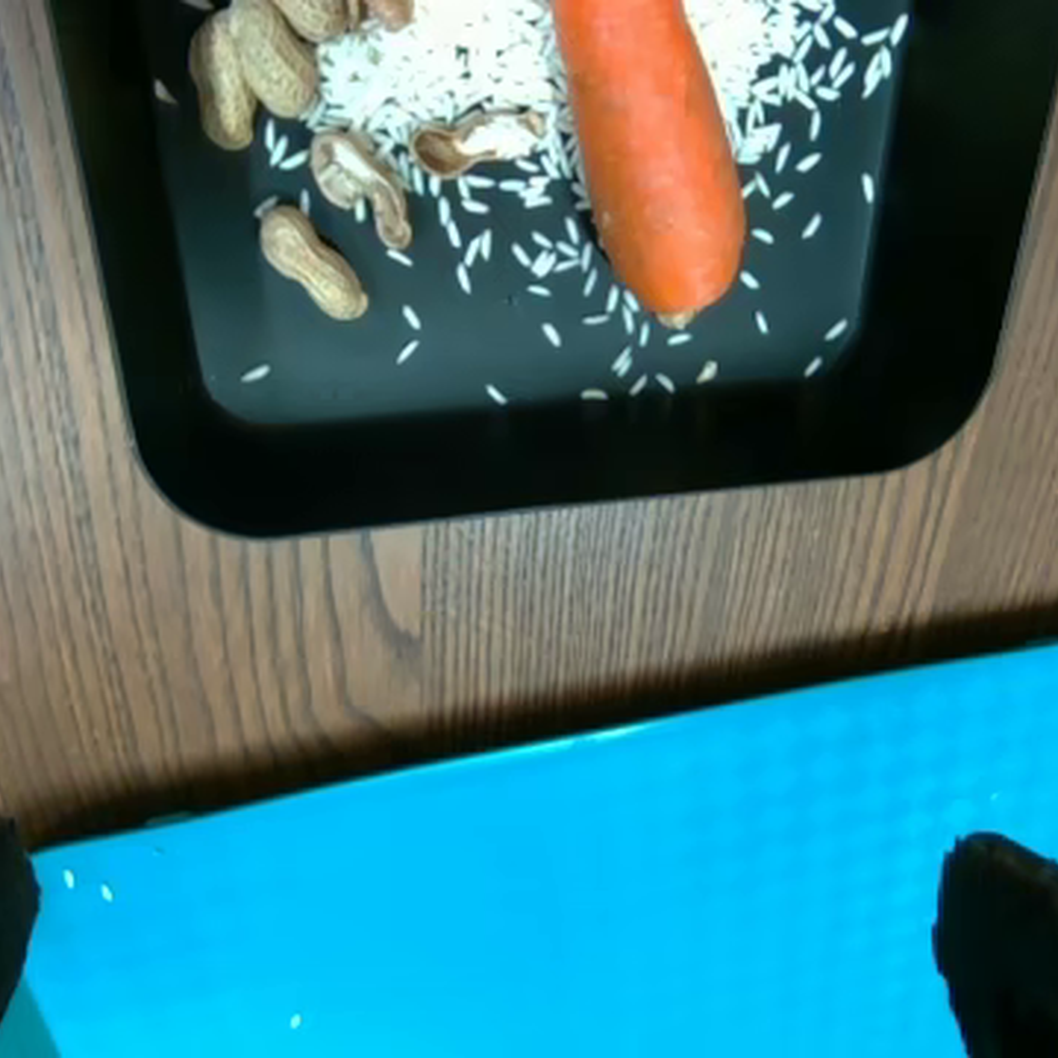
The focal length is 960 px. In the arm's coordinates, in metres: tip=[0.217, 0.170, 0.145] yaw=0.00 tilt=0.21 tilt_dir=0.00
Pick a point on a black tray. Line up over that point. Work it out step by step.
Black tray: at (542, 442)
Spot straight below the gripper: (353, 400)
Offset right in the image ≈ 0.044 m
Offset up in the image ≈ -0.010 m
Image right, in the arm's axes = (cos(yaw), sin(yaw)) = (cos(0.00), sin(0.00)) = (1.000, 0.000)
Image up, in the arm's axes = (-sin(yaw), cos(yaw)) = (0.000, 1.000)
Move = offset right × image right + offset up × image up = 0.044 × (1.000, 0.000) + (-0.010) × (0.000, 1.000) = (0.044, -0.010) m
Target = tip + move = (0.217, 0.170) + (0.044, -0.010) = (0.261, 0.160) m
Distance to move = √(0.044² + (-0.010)²) = 0.045 m
Already lined up (within 0.02 m)? 0.045 ≥ 0.02, so no
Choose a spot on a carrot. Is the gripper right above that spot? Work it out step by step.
Carrot: at (648, 133)
Spot straight below the gripper: (353, 400)
Offset right in the image ≈ 0.059 m
Offset up in the image ≈ 0.061 m
Image right, in the arm's axes = (cos(yaw), sin(yaw)) = (cos(0.00), sin(0.00)) = (1.000, 0.000)
Image up, in the arm's axes = (-sin(yaw), cos(yaw)) = (0.000, 1.000)
Move = offset right × image right + offset up × image up = 0.059 × (1.000, 0.000) + 0.061 × (0.000, 1.000) = (0.059, 0.061) m
Target = tip + move = (0.217, 0.170) + (0.059, 0.061) = (0.276, 0.231) m
Distance to move = √(0.059² + 0.061²) = 0.085 m
Lined up (within 0.02 m)? 0.085 ≥ 0.02, so no
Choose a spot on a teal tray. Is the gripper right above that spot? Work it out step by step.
Teal tray: at (633, 853)
Spot straight below the gripper: (353, 400)
Offset right in the image ≈ 0.083 m
Offset up in the image ≈ -0.162 m
Image right, in the arm's axes = (cos(yaw), sin(yaw)) = (cos(0.00), sin(0.00)) = (1.000, 0.000)
Image up, in the arm's axes = (-sin(yaw), cos(yaw)) = (0.000, 1.000)
Move = offset right × image right + offset up × image up = 0.083 × (1.000, 0.000) + (-0.162) × (0.000, 1.000) = (0.083, -0.162) m
Target = tip + move = (0.217, 0.170) + (0.083, -0.162) = (0.300, 0.008) m
Distance to move = √(0.083² + (-0.162)²) = 0.182 m
Lined up (within 0.02 m)? 0.182 ≥ 0.02, so no
